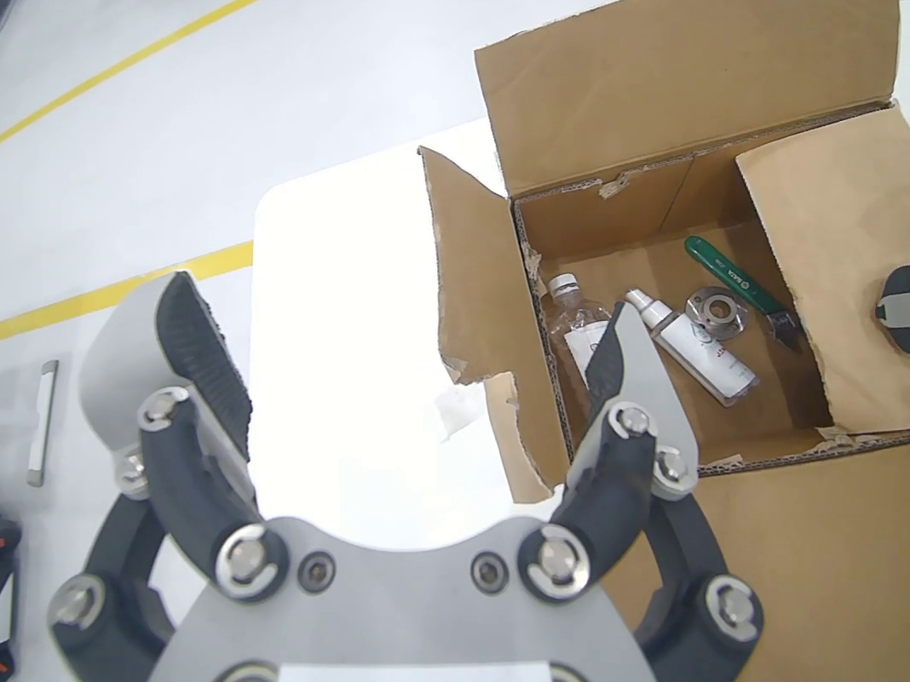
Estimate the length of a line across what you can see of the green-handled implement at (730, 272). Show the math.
Actual size ~ 14.2 cm
Edges: (693, 236), (799, 340)
Size in the image = sqrt((799 - 693)**2 + (340 - 236)**2) = 148 px
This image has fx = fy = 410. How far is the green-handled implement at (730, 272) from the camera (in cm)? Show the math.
Distance = focal length * actual size / size in the image = 410 * 14.2 / 148 = 39.3 cm
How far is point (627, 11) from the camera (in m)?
0.28
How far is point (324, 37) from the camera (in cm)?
171.2
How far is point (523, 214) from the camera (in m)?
0.38
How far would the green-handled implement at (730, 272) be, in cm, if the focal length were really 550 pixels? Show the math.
Distance = focal length * actual size / size in the image = 550 * 14.2 / 148 = 52.8 cm
